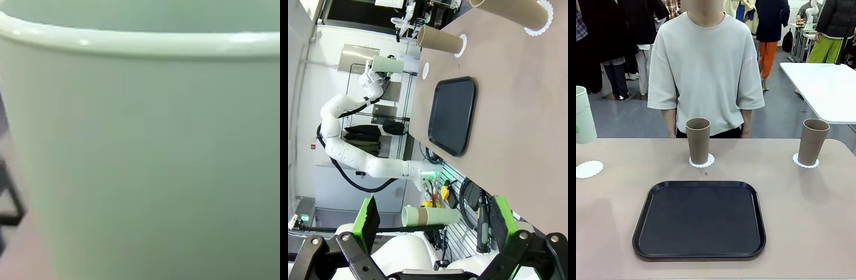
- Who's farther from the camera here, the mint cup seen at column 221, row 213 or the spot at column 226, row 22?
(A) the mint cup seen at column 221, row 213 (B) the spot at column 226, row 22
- B
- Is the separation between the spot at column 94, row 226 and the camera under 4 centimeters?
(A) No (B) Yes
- A
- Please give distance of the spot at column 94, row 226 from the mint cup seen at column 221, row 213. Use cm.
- 1.9 centimeters
